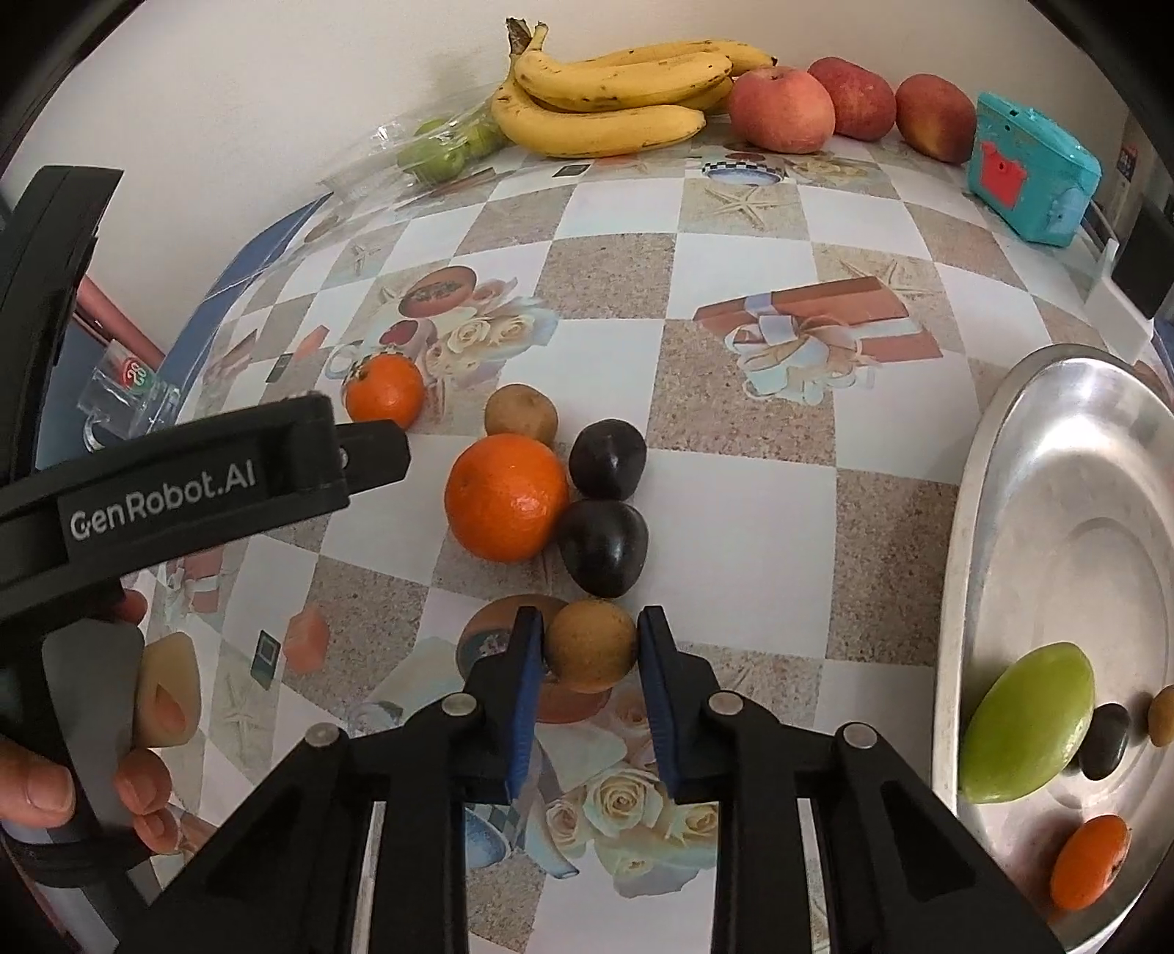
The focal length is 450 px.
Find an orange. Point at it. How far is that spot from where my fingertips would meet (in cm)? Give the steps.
Where the fingertips would meet: pixel (588, 628), depth ≈ 12.9 cm
Orange: pixel (507, 492), depth ≈ 12.5 cm
Forward = object depth − fingertip depth = 12.5 − 12.9 = -0.4 cm
Right of the fingertips ≈ -2.3 cm
Down from the fingertips ≈ -4.0 cm
Total distance = √(forward² + right² + down²) = √((-0.4)² + (-2.3)² + (-4.0)²) = 4.6 cm
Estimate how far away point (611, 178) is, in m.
0.231
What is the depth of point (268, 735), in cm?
14.9
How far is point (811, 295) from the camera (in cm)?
16.1
